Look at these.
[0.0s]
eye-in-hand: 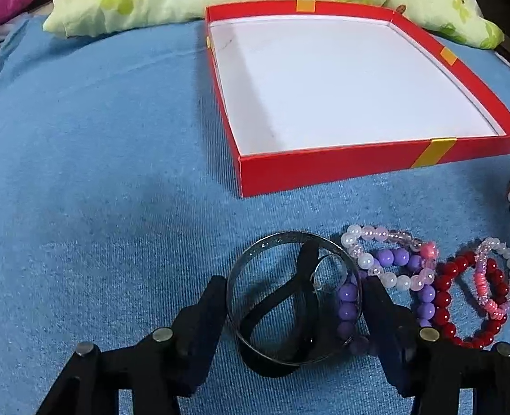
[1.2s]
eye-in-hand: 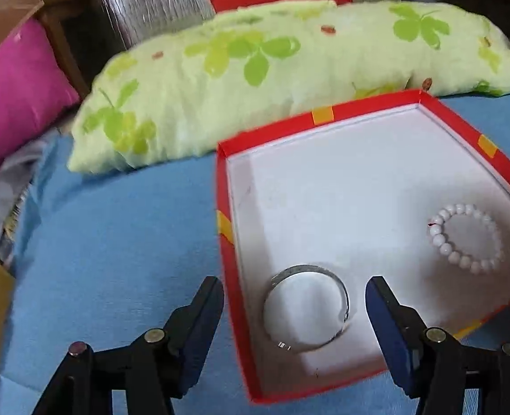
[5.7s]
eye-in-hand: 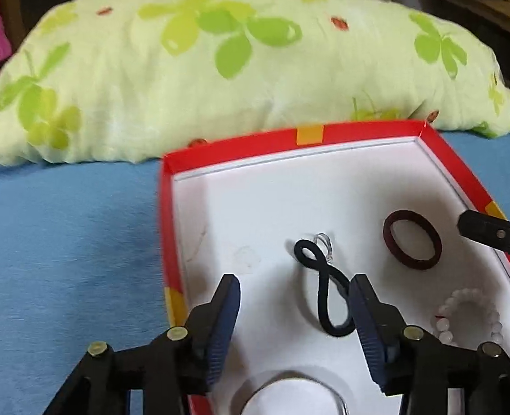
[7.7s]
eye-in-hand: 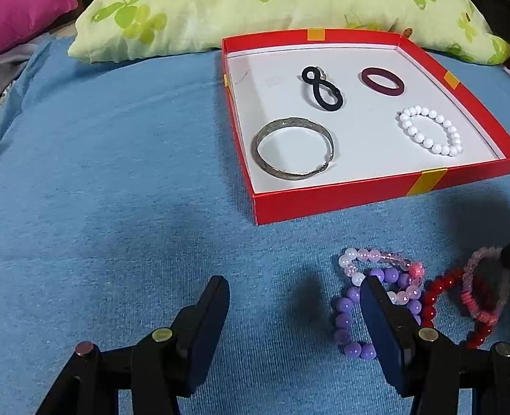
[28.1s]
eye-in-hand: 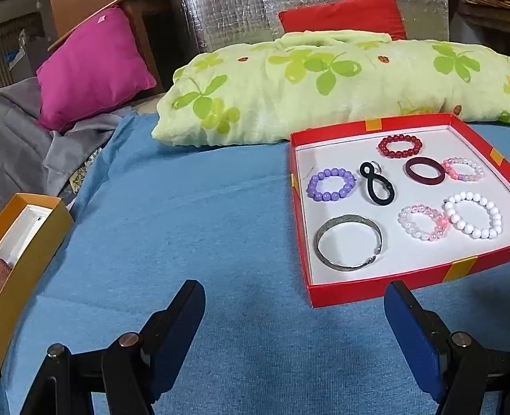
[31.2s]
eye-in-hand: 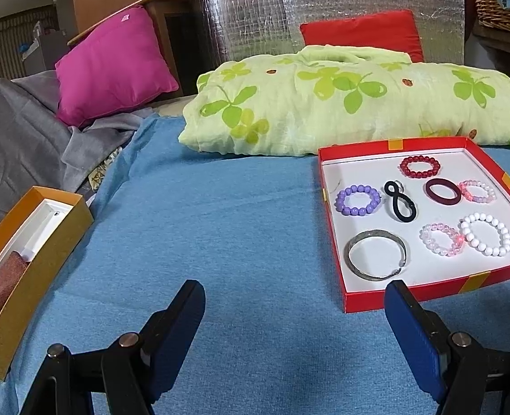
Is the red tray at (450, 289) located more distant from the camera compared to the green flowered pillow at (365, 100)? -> Nope
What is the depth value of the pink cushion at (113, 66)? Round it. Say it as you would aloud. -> Sixty-five centimetres
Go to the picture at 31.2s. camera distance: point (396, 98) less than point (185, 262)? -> Nope
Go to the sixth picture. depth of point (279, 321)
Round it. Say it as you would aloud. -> Twenty-three centimetres
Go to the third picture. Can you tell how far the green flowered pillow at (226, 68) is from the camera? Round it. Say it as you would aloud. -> Twenty-one centimetres
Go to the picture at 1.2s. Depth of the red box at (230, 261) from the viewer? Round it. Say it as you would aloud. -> Twenty centimetres
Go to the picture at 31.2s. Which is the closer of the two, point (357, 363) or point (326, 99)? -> Point (357, 363)
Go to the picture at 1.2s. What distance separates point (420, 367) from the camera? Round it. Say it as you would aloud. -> Six centimetres
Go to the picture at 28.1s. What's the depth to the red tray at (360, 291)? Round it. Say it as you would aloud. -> Nineteen centimetres
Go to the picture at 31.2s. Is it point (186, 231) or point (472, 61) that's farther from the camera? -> Point (472, 61)
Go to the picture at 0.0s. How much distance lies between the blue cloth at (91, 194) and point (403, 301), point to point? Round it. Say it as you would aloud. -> Twenty centimetres
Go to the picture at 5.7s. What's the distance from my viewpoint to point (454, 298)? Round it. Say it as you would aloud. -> Fifteen centimetres
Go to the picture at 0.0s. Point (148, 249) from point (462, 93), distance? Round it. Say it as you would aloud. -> Thirty-three centimetres
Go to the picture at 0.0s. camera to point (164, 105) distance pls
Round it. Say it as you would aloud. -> Twenty centimetres
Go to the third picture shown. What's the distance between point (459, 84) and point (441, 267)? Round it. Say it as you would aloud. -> Twenty-two centimetres
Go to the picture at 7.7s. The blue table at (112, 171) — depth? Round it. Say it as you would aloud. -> Twenty-three centimetres
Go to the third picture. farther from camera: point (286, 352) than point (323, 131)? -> Nope
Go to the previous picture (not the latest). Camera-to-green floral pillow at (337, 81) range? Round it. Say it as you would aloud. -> Thirty-eight centimetres
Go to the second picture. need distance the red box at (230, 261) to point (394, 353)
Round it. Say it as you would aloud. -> Fifteen centimetres
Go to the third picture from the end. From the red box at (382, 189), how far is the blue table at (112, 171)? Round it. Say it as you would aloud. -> Twenty-two centimetres
